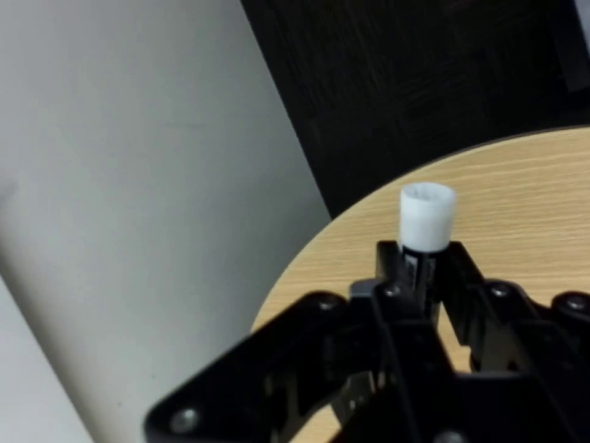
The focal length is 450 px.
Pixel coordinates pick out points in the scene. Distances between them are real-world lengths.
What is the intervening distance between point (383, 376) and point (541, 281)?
314 mm

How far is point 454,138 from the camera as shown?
105.7cm

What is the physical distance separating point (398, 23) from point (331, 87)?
8.56 inches

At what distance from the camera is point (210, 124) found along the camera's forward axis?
32.22 inches

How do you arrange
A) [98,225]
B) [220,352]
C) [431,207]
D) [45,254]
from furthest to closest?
[220,352] → [98,225] → [45,254] → [431,207]

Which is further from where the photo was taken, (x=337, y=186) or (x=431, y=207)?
(x=337, y=186)

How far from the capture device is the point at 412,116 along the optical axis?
108.0 cm

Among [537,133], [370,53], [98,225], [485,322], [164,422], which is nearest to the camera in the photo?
[164,422]

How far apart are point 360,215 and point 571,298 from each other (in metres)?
0.298

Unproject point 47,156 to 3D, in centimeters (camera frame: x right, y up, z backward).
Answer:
(-27.3, 7.2, -53.0)

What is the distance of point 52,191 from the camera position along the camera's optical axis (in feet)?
1.716

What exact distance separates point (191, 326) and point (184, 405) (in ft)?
1.862

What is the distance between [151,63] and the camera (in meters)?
0.729

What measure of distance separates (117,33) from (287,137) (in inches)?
18.33

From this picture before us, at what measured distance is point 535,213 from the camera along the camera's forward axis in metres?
0.347

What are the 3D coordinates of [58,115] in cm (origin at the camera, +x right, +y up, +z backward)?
(-27.6, 12.4, -55.7)

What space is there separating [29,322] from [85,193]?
0.531 feet

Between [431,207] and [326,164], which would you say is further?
[326,164]

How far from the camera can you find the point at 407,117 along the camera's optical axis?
1.086m

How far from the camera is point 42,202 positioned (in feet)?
1.668

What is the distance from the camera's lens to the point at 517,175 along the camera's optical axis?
34.6 centimetres

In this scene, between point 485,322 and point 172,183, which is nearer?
point 485,322

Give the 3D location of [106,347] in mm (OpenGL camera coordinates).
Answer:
(-207, -140, -520)
